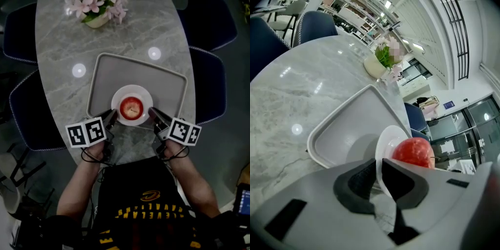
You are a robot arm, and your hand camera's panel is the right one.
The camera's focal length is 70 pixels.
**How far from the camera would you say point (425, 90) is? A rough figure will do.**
10 feet

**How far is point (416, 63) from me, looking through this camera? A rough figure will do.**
14 feet

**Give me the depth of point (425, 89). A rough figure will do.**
10 feet

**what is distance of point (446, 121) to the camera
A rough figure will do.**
8 feet

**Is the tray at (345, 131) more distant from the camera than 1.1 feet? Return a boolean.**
False

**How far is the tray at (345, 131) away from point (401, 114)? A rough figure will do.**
1 foot

